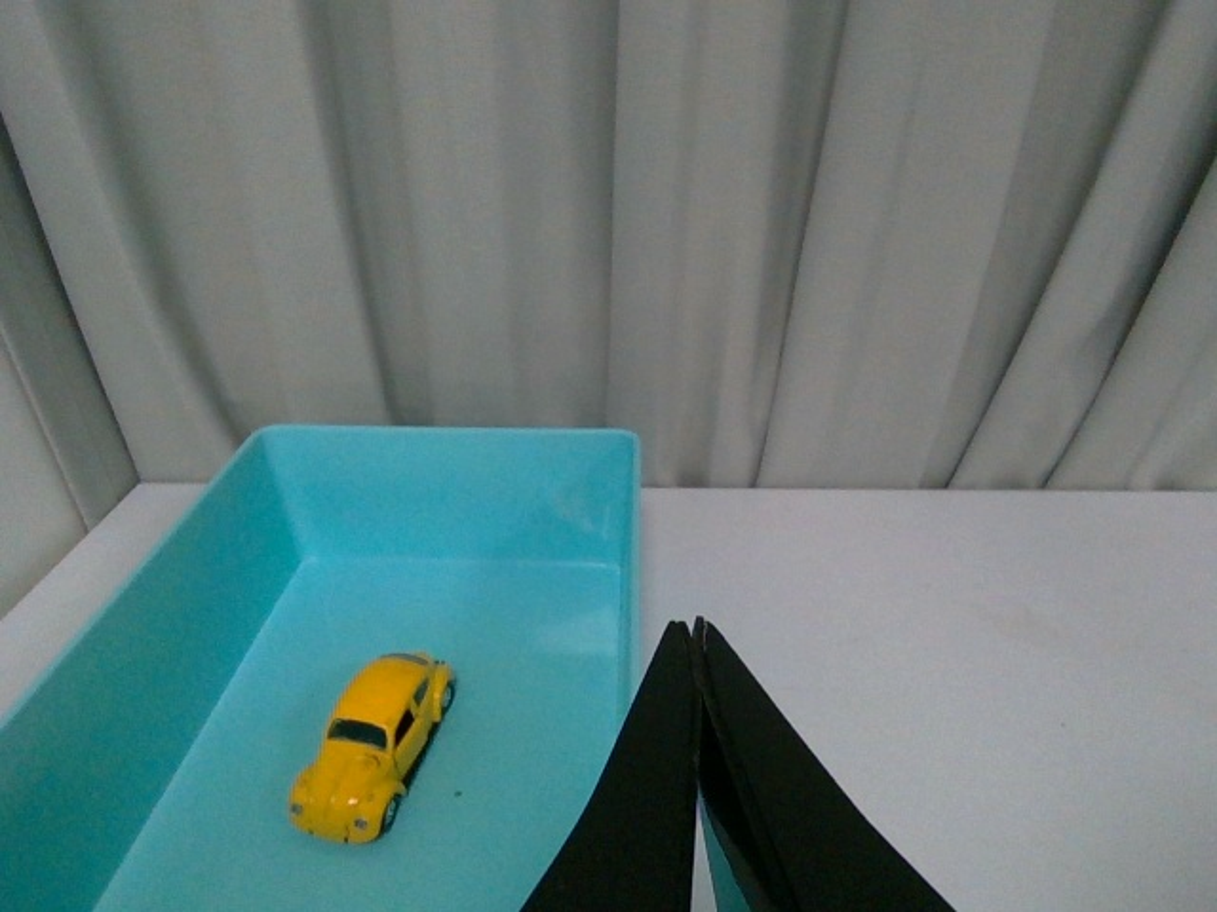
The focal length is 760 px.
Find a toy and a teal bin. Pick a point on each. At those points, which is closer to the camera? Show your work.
Toy: at (345, 798), depth ≈ 34.0 cm
Teal bin: at (345, 546), depth ≈ 52.9 cm
Comparison: 34.0 < 52.9
Closer to the camera: toy
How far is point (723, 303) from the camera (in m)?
0.507
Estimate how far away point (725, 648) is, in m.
0.094
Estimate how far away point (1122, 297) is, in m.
0.511
